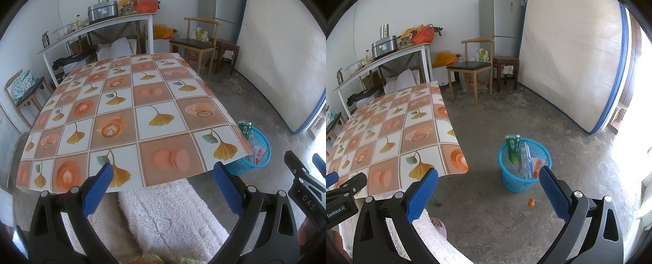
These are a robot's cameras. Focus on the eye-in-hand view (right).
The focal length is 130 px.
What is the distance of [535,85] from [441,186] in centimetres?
158.0

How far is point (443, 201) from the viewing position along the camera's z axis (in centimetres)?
58.8

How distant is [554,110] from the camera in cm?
125.8

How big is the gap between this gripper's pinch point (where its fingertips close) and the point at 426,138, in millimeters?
192

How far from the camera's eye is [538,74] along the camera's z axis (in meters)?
1.399

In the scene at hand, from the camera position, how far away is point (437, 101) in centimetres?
41.5

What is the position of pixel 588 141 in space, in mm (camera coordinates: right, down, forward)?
(952, 63, 897)

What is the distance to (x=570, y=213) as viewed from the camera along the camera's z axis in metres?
0.050

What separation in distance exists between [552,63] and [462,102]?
1151mm

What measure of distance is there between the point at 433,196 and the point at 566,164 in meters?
0.879

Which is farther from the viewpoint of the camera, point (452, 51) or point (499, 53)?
point (452, 51)

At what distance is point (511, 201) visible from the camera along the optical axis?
594 millimetres

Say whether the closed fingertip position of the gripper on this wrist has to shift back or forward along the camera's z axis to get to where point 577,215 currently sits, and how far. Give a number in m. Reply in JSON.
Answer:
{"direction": "back", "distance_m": 0.086}

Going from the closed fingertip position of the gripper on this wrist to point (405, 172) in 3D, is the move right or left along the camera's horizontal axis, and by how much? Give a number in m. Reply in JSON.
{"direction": "left", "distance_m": 0.156}

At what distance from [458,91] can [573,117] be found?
4.802 feet

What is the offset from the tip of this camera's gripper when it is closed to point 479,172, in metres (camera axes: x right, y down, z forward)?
(-0.053, 0.195, 0.602)

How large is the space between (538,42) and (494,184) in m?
1.681

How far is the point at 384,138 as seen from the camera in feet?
0.860

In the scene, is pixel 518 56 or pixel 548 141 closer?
pixel 548 141

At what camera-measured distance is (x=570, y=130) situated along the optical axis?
1009 millimetres

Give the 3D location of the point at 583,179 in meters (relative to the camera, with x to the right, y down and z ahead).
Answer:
(0.654, 0.312, 0.631)

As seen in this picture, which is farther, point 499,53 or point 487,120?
point 499,53

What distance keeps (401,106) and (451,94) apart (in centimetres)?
111.3

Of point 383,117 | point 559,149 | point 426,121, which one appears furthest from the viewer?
point 559,149

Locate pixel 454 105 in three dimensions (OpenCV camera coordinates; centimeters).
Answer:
(-36.9, -31.9, 133.5)

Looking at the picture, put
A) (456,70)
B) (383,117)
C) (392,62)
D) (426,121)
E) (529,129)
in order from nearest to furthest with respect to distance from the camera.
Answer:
1. (426,121)
2. (383,117)
3. (529,129)
4. (456,70)
5. (392,62)

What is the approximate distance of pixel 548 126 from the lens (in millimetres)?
1053
